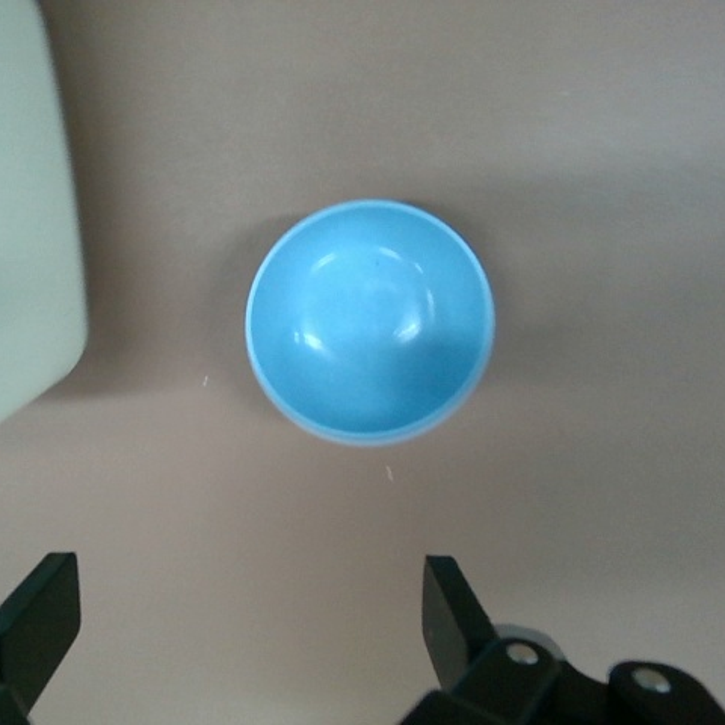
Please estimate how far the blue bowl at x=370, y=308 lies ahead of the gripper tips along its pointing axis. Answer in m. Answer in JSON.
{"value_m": 0.197}
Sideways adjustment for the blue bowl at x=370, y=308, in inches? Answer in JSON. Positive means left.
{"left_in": -2.4}
